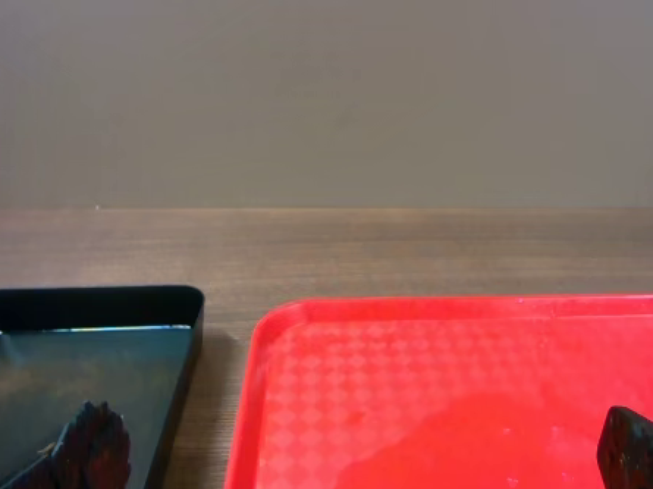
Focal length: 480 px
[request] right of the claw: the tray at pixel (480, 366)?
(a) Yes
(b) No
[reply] (a) Yes
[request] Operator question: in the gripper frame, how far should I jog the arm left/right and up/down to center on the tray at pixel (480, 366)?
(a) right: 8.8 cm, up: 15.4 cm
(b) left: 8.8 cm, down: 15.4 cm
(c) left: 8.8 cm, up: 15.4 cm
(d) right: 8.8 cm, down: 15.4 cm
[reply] (d) right: 8.8 cm, down: 15.4 cm
